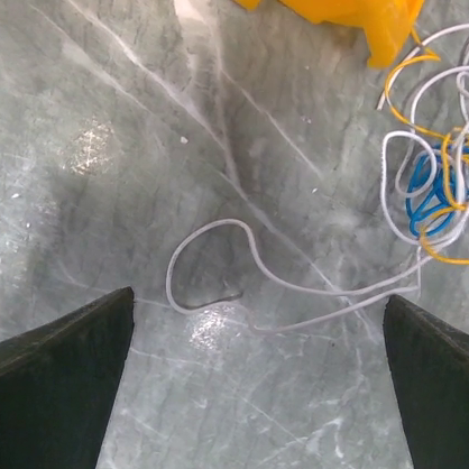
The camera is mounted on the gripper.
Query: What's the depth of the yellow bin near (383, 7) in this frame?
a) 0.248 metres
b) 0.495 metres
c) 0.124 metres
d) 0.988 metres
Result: c)
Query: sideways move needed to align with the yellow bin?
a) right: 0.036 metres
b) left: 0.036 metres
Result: a)
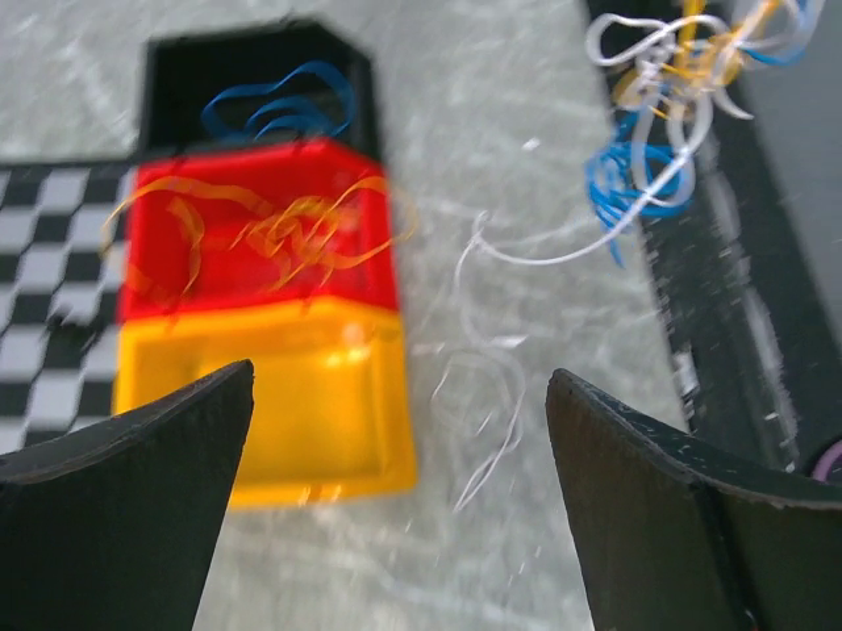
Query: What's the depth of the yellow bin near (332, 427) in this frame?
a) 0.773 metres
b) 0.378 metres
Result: b)
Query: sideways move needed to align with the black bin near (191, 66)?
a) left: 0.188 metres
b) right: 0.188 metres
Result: a)
